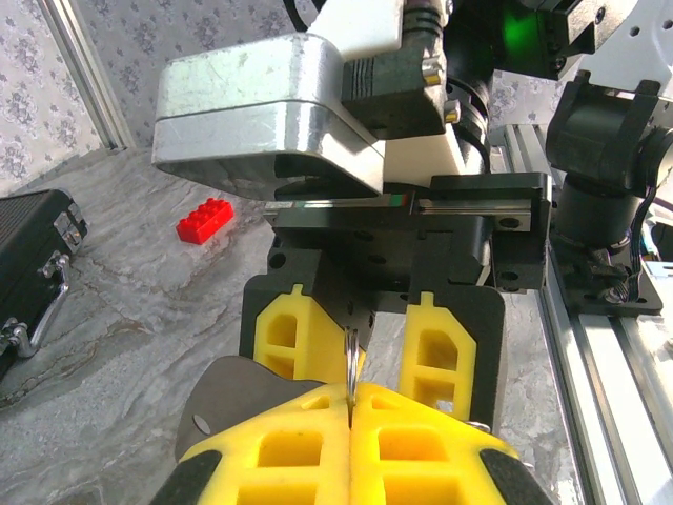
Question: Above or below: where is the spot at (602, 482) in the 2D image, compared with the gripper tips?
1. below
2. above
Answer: 1.

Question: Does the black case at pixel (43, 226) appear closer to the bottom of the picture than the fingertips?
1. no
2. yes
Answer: 1.

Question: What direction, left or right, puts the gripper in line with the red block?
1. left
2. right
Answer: 1.

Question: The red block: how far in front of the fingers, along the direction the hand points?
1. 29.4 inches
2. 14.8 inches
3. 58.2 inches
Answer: 2.

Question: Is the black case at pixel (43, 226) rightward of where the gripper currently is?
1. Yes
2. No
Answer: 2.

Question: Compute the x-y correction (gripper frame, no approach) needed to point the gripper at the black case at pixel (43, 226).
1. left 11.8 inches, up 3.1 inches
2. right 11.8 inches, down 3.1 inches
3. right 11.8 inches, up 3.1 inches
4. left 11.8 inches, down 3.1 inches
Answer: 4.

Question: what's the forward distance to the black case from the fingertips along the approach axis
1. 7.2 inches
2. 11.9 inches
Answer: 2.

